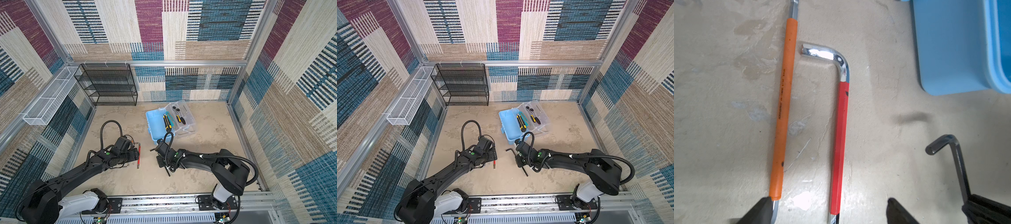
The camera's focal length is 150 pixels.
<question>Tell me how far the end effector's fingertips are from the orange-sleeved chrome hex key seen at (784, 109). In centimetres, please. Reply in plain English.</question>
<answer>Distance from the fingertips to the orange-sleeved chrome hex key seen at (784, 109): 8.4 cm.</answer>
<question>How much farther forward along the gripper's pointing direction is the red-sleeved chrome hex key seen at (838, 143) than the fingertips? In centimetres, please. Use a full sentence.</question>
<answer>The approach depth from the fingertips to the red-sleeved chrome hex key seen at (838, 143) is about 6.4 cm.</answer>
<question>The gripper should point straight at the red-sleeved chrome hex key seen at (838, 143). How far must it move in each in-plane direction? In centimetres, please. Use a full sentence.</question>
<answer>The gripper is lined up with the red-sleeved chrome hex key seen at (838, 143) once it moves 1.2 cm right and 0.2 cm up.</answer>
